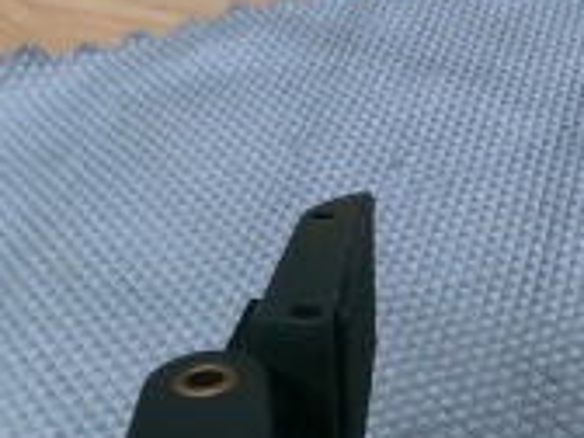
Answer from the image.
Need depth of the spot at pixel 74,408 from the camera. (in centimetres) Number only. 15.5
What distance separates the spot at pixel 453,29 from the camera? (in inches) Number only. 7.8
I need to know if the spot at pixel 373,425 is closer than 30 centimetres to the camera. yes
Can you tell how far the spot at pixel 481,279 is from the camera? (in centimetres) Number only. 15.3
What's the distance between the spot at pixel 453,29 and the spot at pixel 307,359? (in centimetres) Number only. 14.6
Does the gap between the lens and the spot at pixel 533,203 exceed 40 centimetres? no
